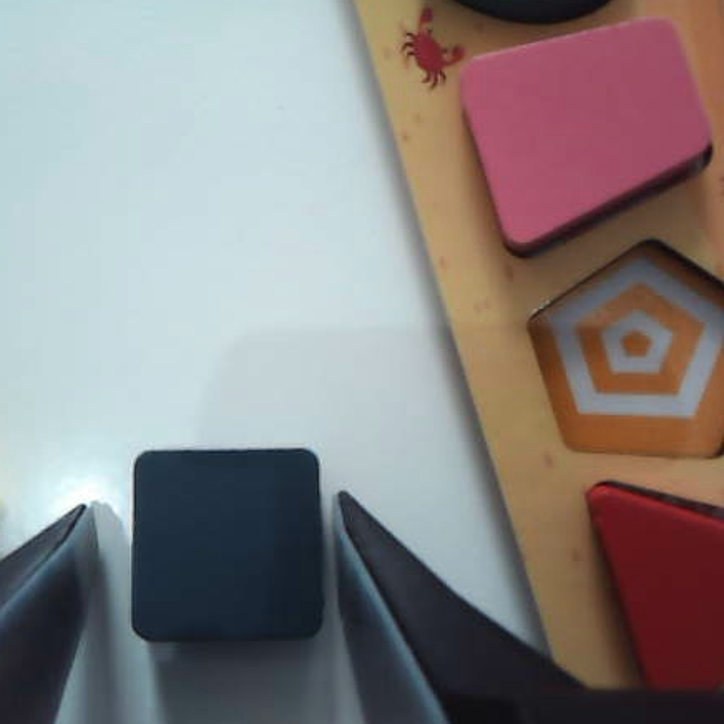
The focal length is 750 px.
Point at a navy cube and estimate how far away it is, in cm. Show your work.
Location: (226, 520)
Opposite edges: (225, 450), (227, 639)
Size in pixels = sqrt((227 - 225)^2 + (639 - 450)^2) = 189 px
Physical size ≈ 3.1 cm
Depth = focal length * physical size / size in pixels = 750 * 3.1 / 189 = 12.3 cm
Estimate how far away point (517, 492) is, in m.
0.129
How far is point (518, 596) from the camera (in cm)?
13.2
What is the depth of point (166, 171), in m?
0.142
